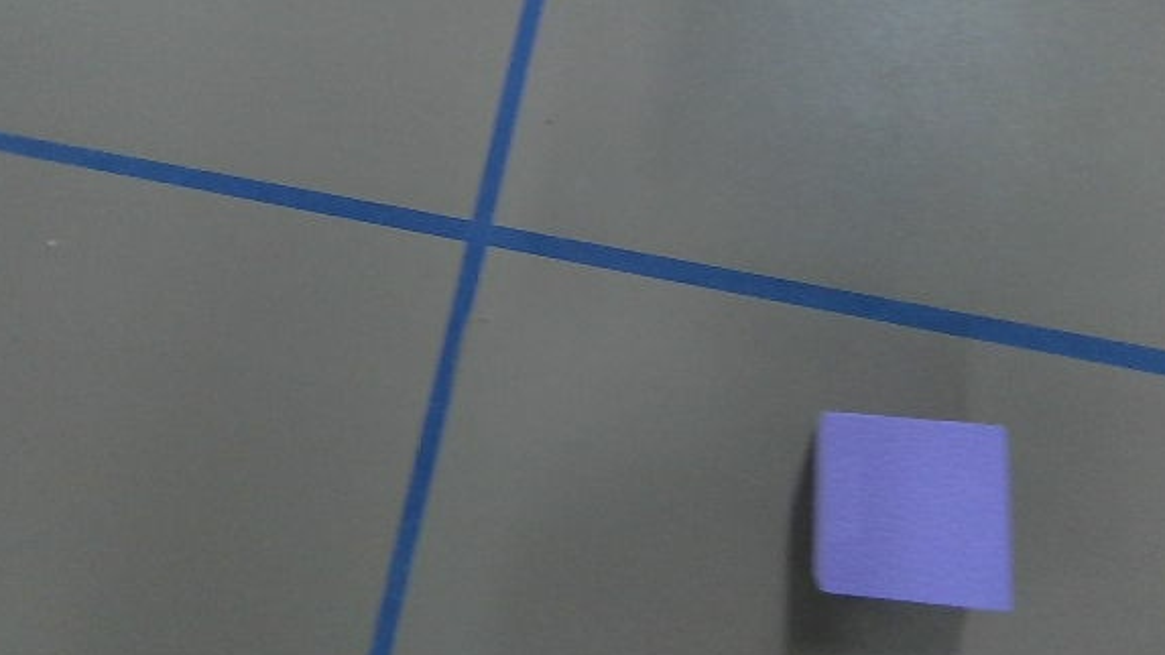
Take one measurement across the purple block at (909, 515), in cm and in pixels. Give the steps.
True size: about 6.0 cm
Opposite edges: (903, 603), (917, 420)
Size in the image = sqrt((917 - 903)^2 + (603 - 420)^2) = 184 px
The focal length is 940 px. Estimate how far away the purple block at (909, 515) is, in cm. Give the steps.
Distance from the camera = focal length * true size / size in the image = 940 * 6.0 / 184 = 30.7 cm
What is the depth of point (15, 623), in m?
0.424
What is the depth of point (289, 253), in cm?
44.3
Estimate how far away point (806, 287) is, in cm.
40.7
